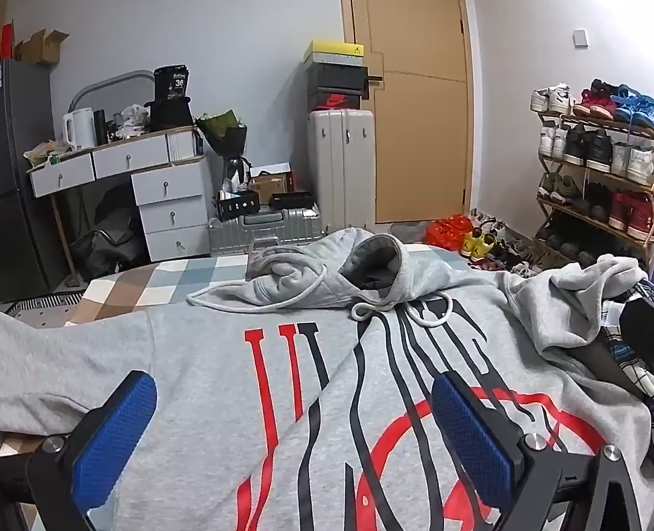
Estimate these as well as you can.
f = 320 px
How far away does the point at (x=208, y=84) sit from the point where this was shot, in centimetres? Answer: Depth: 149.2 cm.
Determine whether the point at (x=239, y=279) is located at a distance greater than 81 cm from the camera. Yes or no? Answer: no
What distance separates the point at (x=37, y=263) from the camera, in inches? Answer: Roughly 46.3 in from the viewpoint.
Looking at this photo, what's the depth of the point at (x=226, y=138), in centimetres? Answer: Depth: 140.5 cm.
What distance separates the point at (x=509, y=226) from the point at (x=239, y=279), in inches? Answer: Just about 75.4 in.
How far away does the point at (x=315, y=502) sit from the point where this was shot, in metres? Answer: Around 0.184 m.
